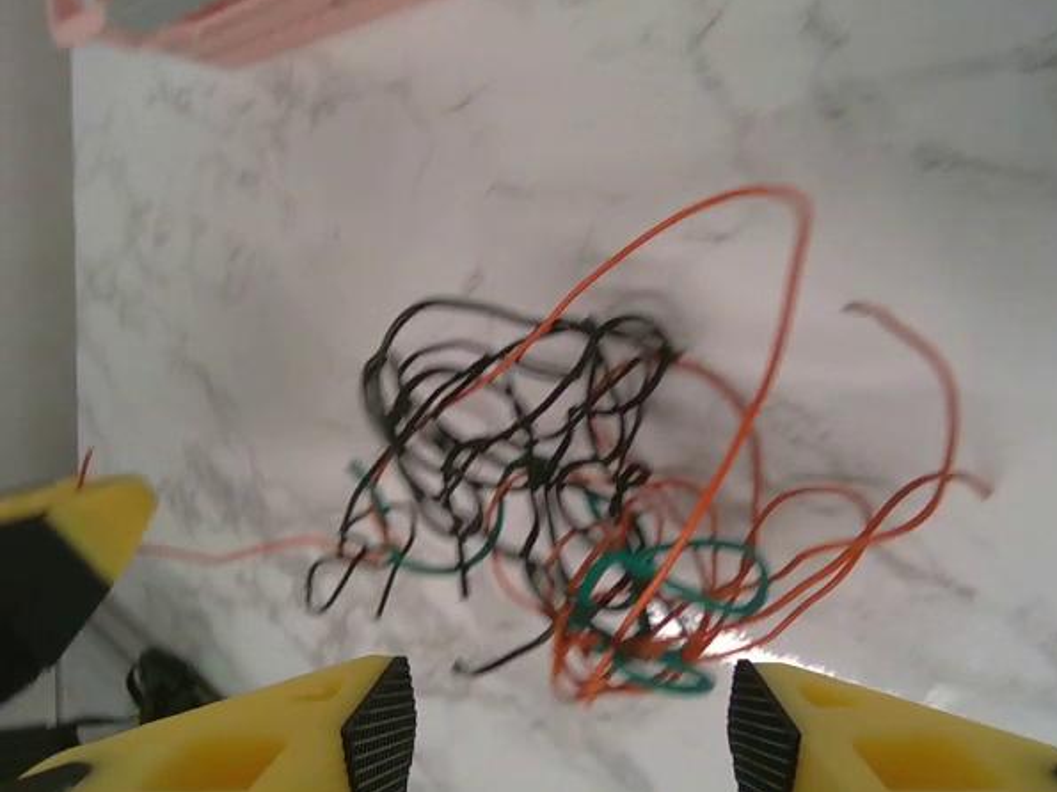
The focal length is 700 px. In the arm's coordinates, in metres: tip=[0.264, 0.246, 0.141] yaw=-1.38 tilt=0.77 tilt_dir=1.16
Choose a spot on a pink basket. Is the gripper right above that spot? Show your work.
Pink basket: pixel (246, 27)
Going straight down, the gripper lands at: (865, 531)
Gap right in the picture: about -0.257 m
Gap up in the picture: about 0.202 m
Picture right, in the arm's axes = (cos(yaw), sin(yaw)) = (cos(-1.38), sin(-1.38)) = (0.190, -0.982)
Picture up, in the arm's axes = (-sin(yaw), cos(yaw)) = (0.982, 0.190)
Move = gap right * picture right + gap up * picture up = -0.257 * (0.190, -0.982) + 0.202 * (0.982, 0.190) = (0.150, 0.291) m
Target = tip + move = (0.264, 0.246) + (0.150, 0.291) = (0.414, 0.537) m
Length of the move = sqrt(0.150^2 + 0.291^2) = 0.327 m
Lined up (within 0.02 m)? 0.327 >= 0.02, so no
